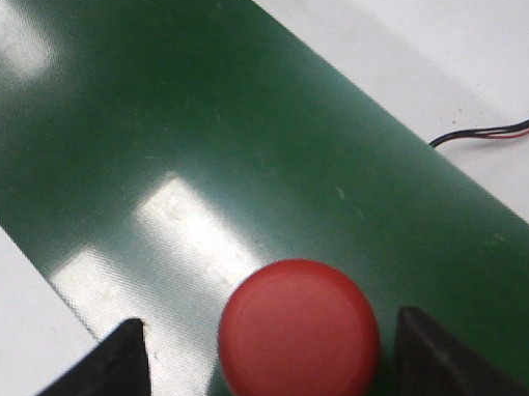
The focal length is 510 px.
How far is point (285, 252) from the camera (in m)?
0.203
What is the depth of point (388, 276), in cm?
19.6
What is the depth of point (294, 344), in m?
0.118
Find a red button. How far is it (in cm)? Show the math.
Pixel: (301, 341)
Edges: (219, 343), (379, 343)
Size in the image = 379 - 219 = 160 px
Actual size ≈ 3.8 cm
Distance = focal length * actual size / size in the image = 510 * 3.8 / 160 = 12.1 cm
